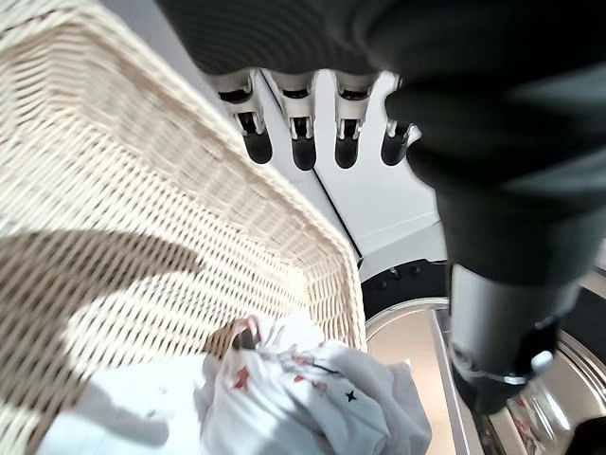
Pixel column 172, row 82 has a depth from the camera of 224 mm.
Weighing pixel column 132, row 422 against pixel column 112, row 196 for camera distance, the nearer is pixel column 132, row 422.
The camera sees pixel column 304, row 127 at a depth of 150 mm.
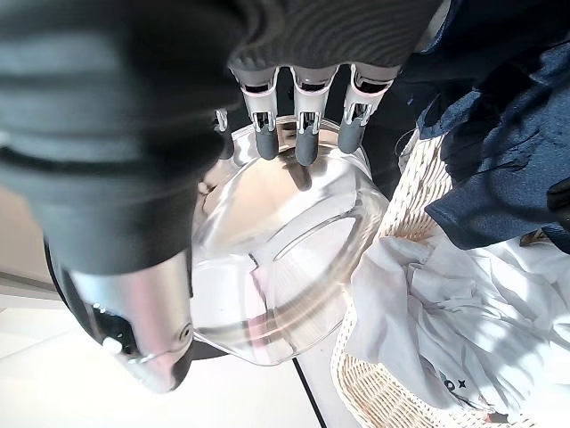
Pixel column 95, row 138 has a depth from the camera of 47 mm.
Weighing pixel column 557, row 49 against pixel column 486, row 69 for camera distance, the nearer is pixel column 557, row 49.
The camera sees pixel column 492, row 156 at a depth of 153 mm.
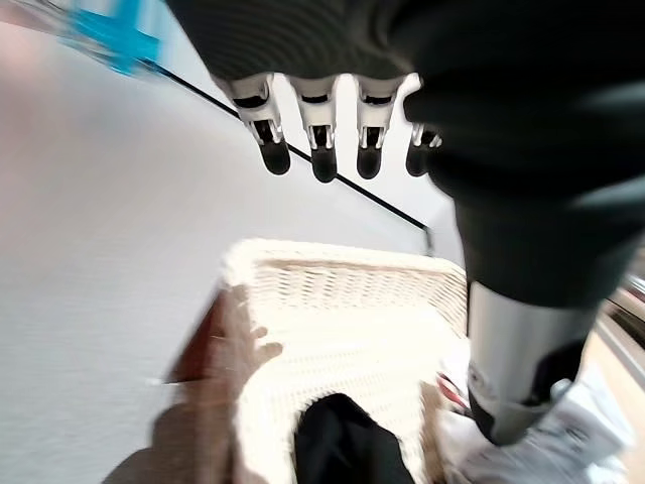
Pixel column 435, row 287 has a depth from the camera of 411 mm.
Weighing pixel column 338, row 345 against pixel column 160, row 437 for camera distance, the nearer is pixel column 160, row 437.
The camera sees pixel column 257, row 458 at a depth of 171 mm.
